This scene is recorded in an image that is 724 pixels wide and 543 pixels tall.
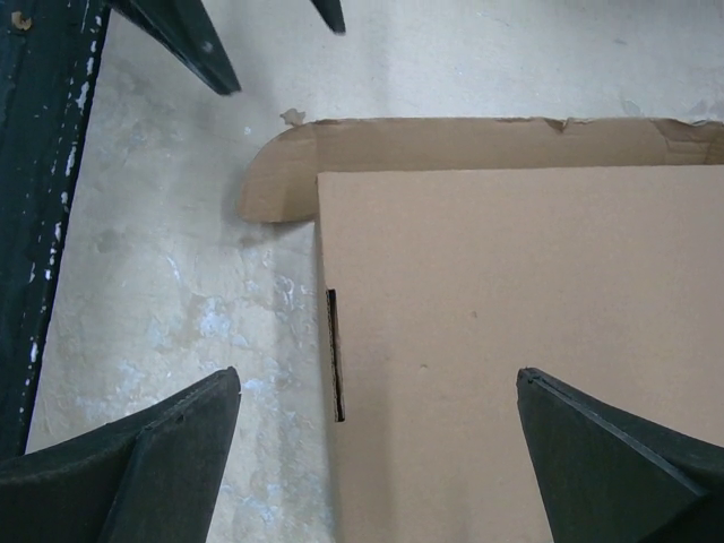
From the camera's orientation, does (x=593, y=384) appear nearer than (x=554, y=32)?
Yes

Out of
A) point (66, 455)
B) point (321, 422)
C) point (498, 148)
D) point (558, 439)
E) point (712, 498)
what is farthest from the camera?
point (498, 148)

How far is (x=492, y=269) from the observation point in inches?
9.43

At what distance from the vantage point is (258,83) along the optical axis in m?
0.331

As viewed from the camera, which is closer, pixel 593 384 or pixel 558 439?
pixel 558 439

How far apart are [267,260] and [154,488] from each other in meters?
0.207

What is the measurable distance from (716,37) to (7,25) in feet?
1.703

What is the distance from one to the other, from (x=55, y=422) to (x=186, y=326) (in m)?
0.080

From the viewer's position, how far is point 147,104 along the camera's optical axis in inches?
12.56

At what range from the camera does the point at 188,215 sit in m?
0.300

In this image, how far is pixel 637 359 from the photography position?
0.763 ft

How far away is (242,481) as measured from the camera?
260 millimetres

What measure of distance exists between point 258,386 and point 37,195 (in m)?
0.171

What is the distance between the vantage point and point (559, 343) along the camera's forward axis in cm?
23.1

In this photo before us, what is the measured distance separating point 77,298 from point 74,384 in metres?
0.048

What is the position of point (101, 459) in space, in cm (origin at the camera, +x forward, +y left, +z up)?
(8.2, 4.3, -3.1)

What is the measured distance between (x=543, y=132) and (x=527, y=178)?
0.195 feet

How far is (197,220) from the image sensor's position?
0.300 metres

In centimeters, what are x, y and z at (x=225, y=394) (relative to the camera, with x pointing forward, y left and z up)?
(13.4, 3.7, -3.3)

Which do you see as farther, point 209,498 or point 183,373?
point 183,373

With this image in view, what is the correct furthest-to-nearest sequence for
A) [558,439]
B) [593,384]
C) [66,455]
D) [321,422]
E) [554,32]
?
[554,32]
[321,422]
[593,384]
[558,439]
[66,455]

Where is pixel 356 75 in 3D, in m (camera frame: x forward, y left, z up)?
(0.340, 0.003, 0.136)

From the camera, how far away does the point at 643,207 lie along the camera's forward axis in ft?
0.849
